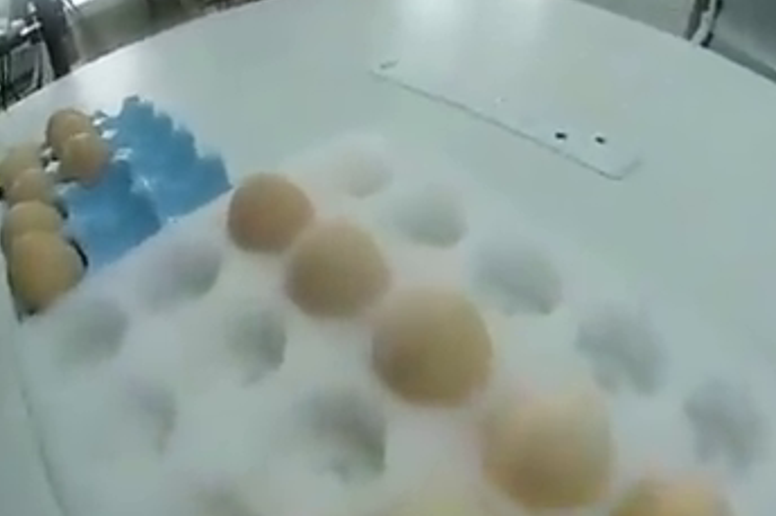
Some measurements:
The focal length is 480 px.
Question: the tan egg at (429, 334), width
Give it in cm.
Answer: 4.2 centimeters

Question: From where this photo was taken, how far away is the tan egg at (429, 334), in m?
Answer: 0.159 meters

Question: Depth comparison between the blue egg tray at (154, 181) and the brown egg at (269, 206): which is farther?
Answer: the blue egg tray

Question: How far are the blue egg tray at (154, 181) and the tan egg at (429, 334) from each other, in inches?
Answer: 7.7 inches

